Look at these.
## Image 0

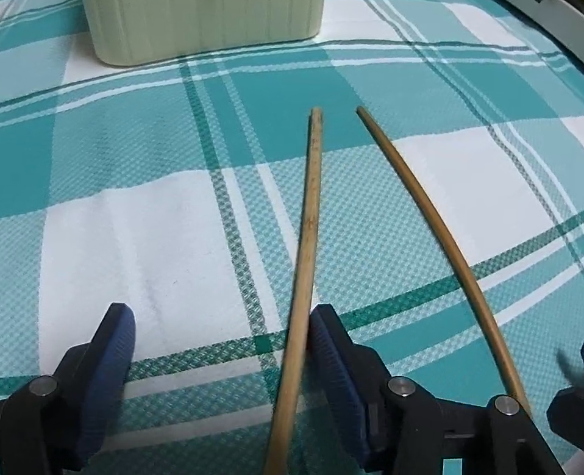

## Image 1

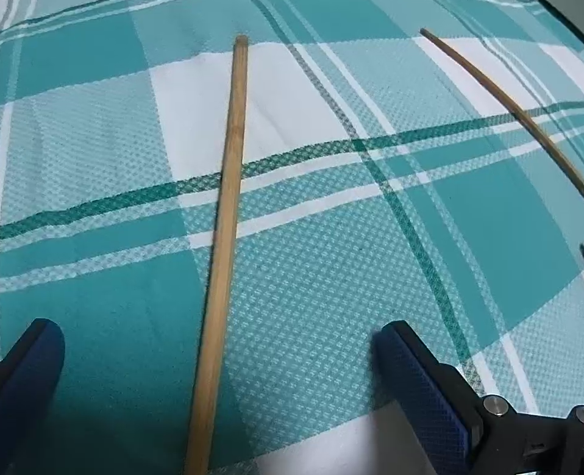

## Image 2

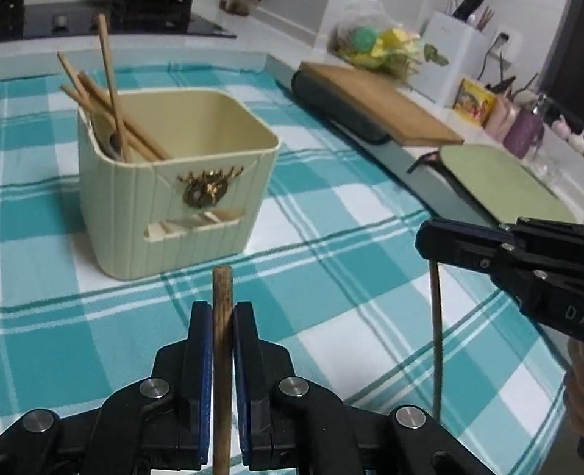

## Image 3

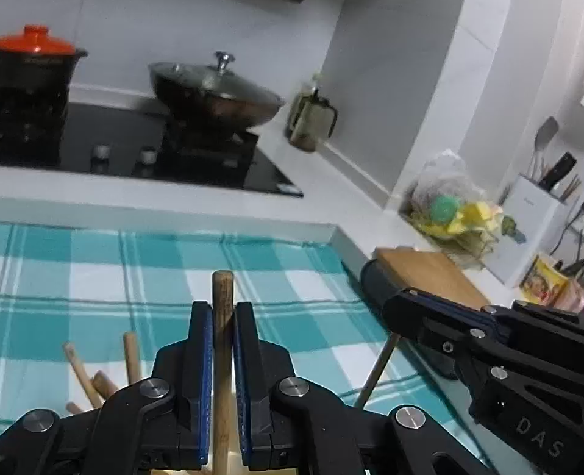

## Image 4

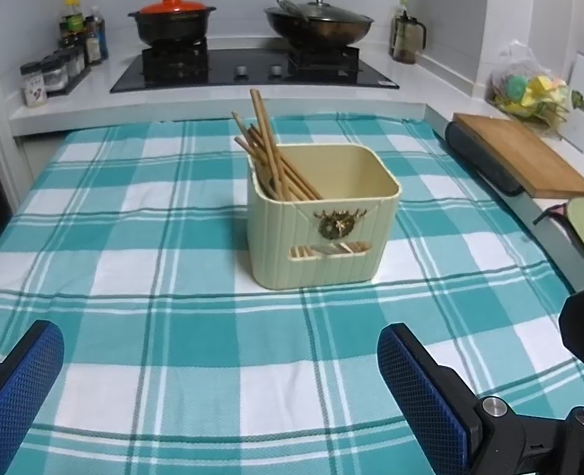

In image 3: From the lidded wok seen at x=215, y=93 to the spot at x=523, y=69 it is seven hundred seventy-seven millimetres.
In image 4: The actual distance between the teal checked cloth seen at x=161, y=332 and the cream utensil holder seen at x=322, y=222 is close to two hundred five millimetres.
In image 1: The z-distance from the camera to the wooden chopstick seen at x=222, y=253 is one hundred twenty-two millimetres.
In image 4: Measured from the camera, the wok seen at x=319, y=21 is eight hundred fifty-six millimetres away.
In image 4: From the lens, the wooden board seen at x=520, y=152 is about six hundred forty-two millimetres away.
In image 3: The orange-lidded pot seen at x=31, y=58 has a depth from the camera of five hundred ten millimetres.
